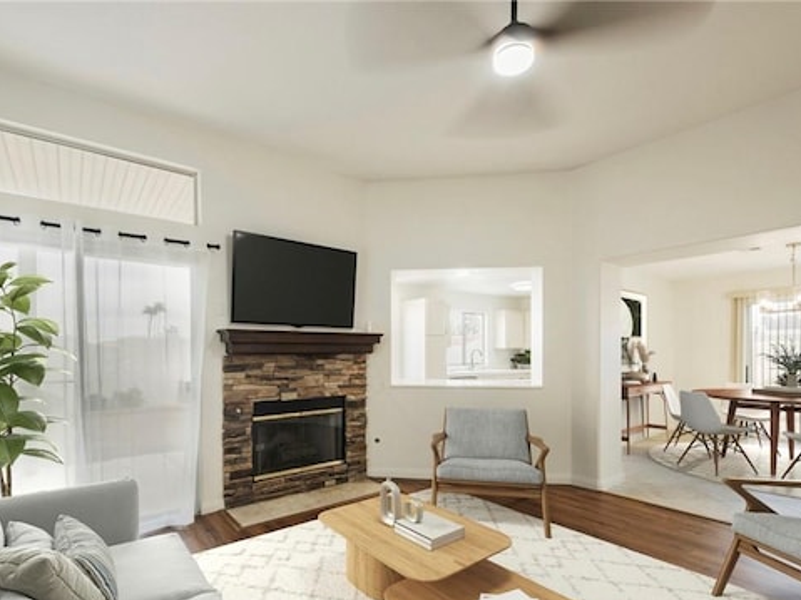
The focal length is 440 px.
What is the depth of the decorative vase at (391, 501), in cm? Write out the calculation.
Edge pixels: (390, 478), (392, 525)
True span ≈ 25.9 cm
Span in the image = √((392 − 390)² + (525 − 478)²) = 47 px
Distance = focal length × true span ÷ span in the image = 440 × 25.9 ÷ 47 = 242.5 cm
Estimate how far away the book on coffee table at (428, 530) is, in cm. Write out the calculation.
Edge pixels: (393, 524), (464, 533)
True span ≈ 35.4 cm
Span in the image = √((464 − 393)² + (533 − 524)²) = 72 px
Distance = focal length × true span ÷ span in the image = 440 × 35.4 ÷ 72 = 216.3 cm
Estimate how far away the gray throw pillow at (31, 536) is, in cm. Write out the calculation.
Edge pixels: (5, 534), (52, 537)
True span ≈ 17.6 cm
Span in the image = √((52 − 5)² + (537 − 534)²) = 47 px
Distance = focal length × true span ÷ span in the image = 440 × 17.6 ÷ 47 = 164.8 cm
